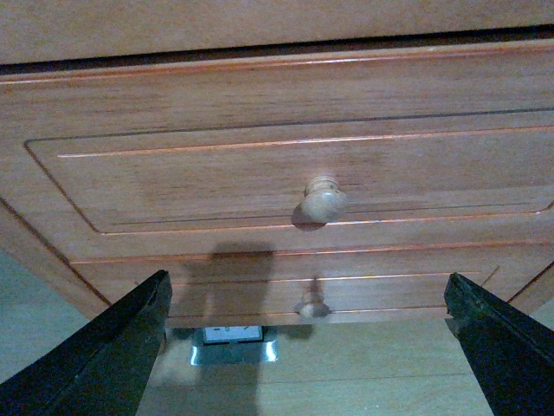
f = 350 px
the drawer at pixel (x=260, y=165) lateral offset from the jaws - Left by 1.7 cm
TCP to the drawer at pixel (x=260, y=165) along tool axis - 8.2 cm
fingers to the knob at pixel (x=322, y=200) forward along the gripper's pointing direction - 7.5 cm
